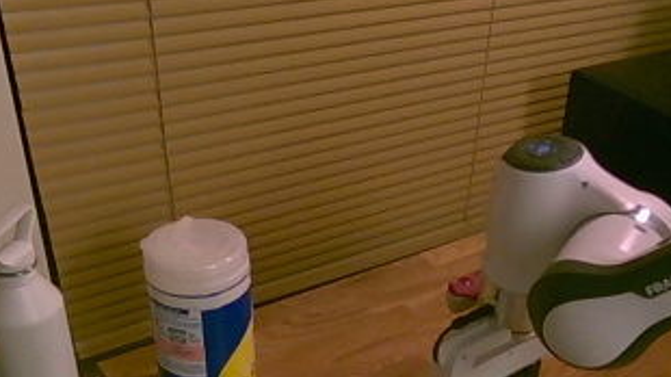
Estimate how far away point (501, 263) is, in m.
0.783
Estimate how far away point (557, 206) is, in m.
0.727
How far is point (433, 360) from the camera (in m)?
0.837
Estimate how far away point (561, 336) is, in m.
0.675
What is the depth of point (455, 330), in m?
0.801
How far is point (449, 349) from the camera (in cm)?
81.4
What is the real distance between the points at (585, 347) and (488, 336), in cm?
16.2
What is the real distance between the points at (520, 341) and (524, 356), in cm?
2.3
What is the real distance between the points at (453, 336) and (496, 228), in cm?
11.4
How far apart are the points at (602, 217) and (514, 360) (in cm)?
20.1
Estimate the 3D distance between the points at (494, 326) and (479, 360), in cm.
3.7
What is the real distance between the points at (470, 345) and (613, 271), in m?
0.201
